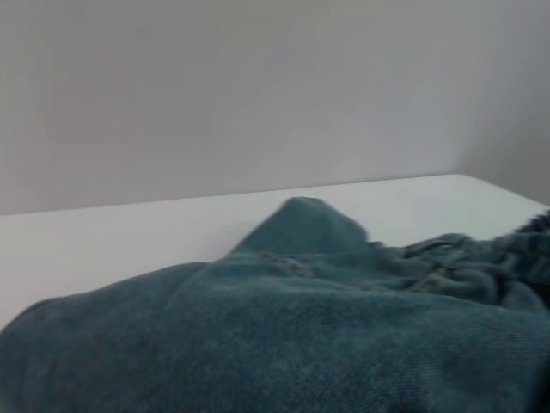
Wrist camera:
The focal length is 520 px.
[INFO] the point at column 360, row 40 depth from viewpoint: 48.4 cm.
[INFO] distance the point at column 70, row 78 to the point at column 70, row 152: 5.1 cm.
[INFO] camera range to the point at column 70, row 152: 35.9 cm.
[INFO] the point at column 444, row 95 camera depth: 60.6 cm.
[INFO] camera-to-point at column 327, row 159 distance: 53.3 cm.
[INFO] Euclidean distance the point at column 413, row 19 to the point at column 283, row 181: 20.4 cm.
